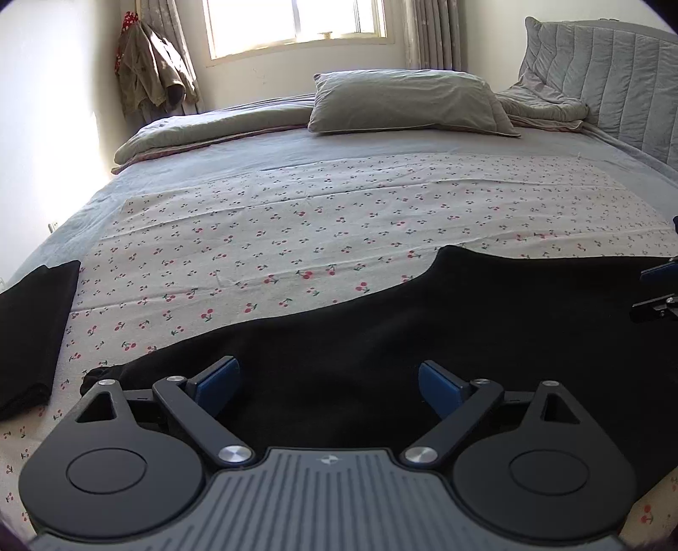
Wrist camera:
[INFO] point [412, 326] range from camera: 23 centimeters.
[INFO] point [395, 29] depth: 184 centimeters.
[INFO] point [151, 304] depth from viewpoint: 32 centimeters.
